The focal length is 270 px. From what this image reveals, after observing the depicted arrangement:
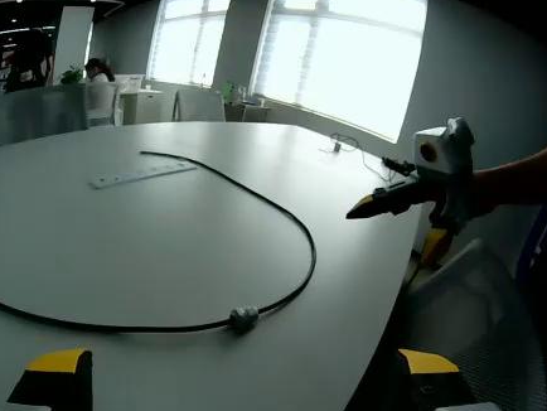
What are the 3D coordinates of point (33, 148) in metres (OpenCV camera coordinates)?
(-0.788, -0.227, 0.610)

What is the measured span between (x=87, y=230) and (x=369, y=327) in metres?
0.449

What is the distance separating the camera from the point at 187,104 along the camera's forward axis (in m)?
1.828

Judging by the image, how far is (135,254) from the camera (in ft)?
1.095

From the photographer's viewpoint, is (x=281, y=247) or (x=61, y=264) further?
(x=281, y=247)

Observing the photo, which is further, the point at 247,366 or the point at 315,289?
the point at 315,289

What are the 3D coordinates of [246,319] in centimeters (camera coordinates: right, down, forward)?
(-2.8, 12.3, 26.8)

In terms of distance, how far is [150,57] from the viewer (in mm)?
4204

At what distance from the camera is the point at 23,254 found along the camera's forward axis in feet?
0.821

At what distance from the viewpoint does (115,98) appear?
2.364m

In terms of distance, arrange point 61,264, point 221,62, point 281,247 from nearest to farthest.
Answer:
1. point 61,264
2. point 281,247
3. point 221,62

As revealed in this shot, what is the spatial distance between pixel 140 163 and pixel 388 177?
1184mm

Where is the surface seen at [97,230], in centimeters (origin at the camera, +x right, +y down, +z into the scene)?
(-27.6, 3.3, 35.5)

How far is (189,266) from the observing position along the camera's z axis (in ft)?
1.132

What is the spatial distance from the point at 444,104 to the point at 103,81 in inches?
131.66

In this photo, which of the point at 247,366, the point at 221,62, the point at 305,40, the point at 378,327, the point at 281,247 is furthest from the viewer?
the point at 221,62

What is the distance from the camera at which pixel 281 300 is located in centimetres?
32.6

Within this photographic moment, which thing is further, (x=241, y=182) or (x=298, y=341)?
(x=241, y=182)

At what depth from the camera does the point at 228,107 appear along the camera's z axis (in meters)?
2.734

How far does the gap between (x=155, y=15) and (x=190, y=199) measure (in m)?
5.452

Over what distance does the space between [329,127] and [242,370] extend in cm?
271.1

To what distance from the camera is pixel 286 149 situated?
1201 mm

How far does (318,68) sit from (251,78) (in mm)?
894
